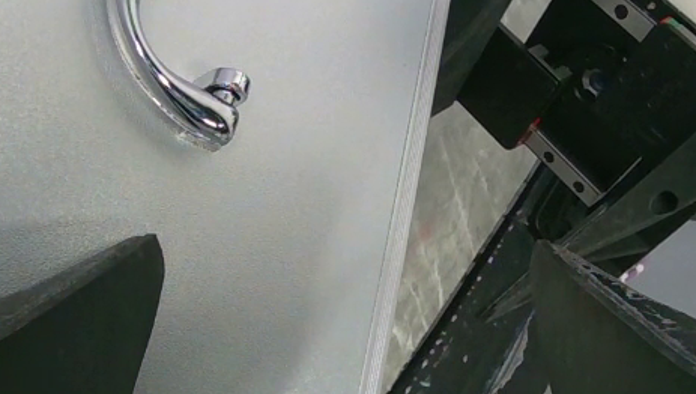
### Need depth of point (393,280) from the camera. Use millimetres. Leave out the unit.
206

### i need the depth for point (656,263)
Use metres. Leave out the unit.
0.67

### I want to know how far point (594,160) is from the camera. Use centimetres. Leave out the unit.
29

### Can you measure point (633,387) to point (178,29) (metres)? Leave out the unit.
0.13

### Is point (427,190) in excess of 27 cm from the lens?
Yep.

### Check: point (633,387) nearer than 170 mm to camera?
Yep.

